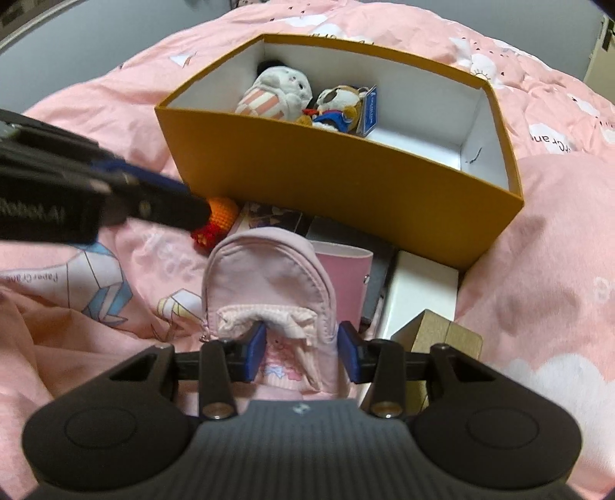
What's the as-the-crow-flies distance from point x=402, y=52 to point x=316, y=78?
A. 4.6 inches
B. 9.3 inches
A
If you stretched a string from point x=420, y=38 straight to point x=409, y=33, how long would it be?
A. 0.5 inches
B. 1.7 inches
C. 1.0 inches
C
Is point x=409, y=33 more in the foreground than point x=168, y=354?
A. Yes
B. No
B
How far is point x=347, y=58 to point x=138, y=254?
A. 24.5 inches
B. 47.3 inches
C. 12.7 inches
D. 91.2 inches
C
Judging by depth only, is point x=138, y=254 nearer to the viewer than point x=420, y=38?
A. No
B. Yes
B
